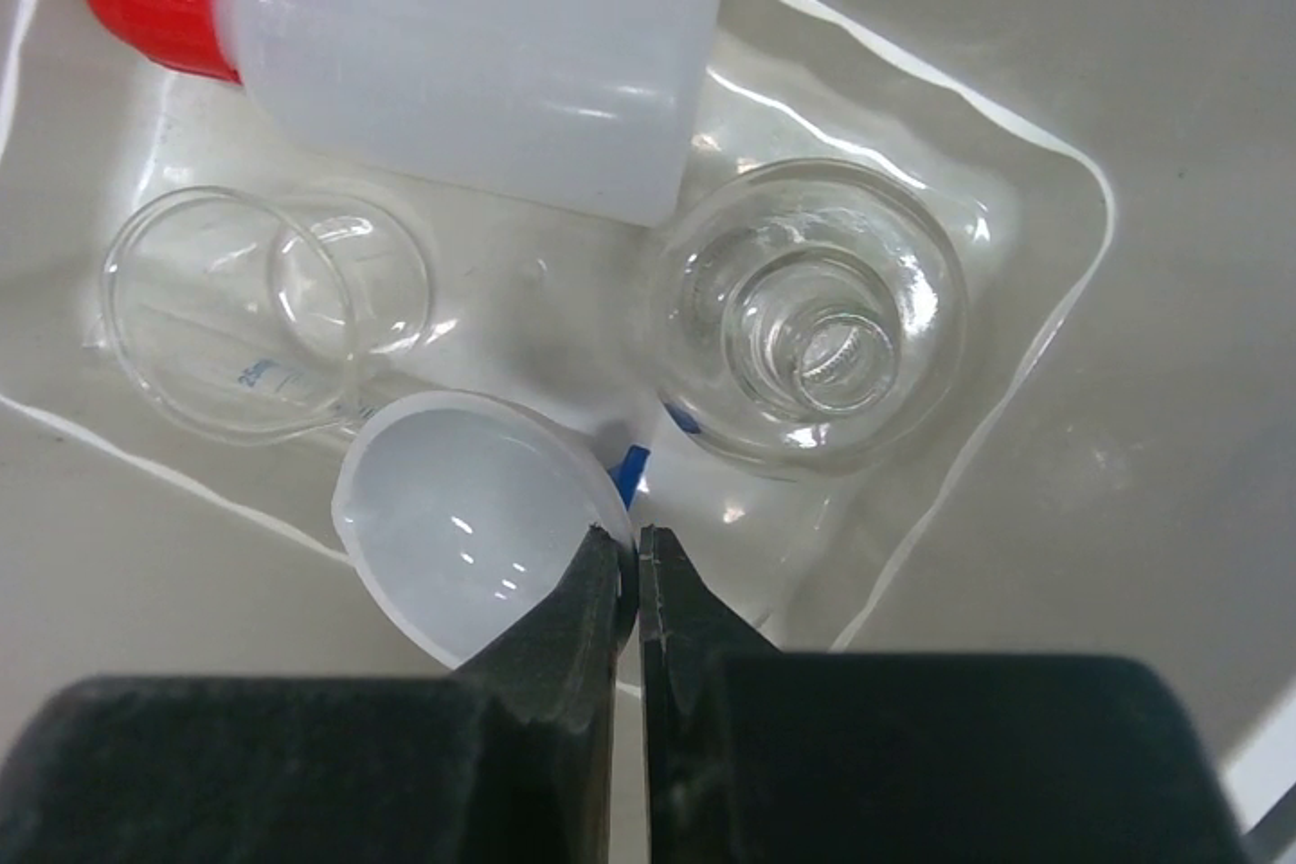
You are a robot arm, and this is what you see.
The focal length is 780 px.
If I tell someone standing where the camera is to look left of the red-capped squeeze bottle at (456,72) to find the upright flask, is that correct advice? -> no
Which side of the red-capped squeeze bottle at (456,72), left or right in the camera view, faces away from the upright flask? -> left
Sliding a ruler held flat across the picture from its top edge downward, which of the red-capped squeeze bottle at (456,72) or the upright flask does the ruler reach first? -> the red-capped squeeze bottle
Which is safer from a crop that removes the top part of the photo, the upright flask or the red-capped squeeze bottle at (456,72)? -> the upright flask
